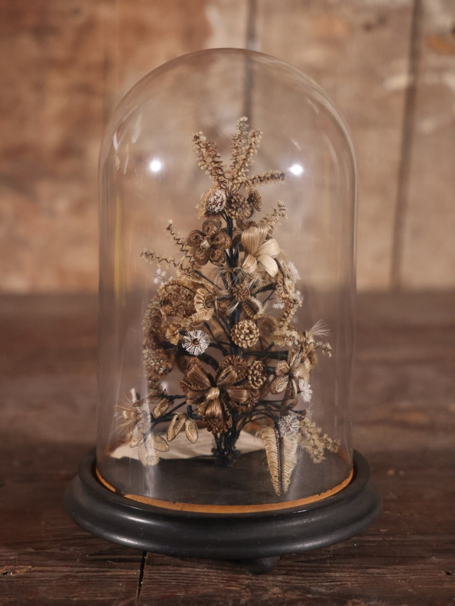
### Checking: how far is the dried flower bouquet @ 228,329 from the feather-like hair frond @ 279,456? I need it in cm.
9.6cm

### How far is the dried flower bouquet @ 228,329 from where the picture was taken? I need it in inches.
31.0in

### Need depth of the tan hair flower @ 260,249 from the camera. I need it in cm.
76.4cm

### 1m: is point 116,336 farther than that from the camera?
no

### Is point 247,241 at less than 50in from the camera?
yes

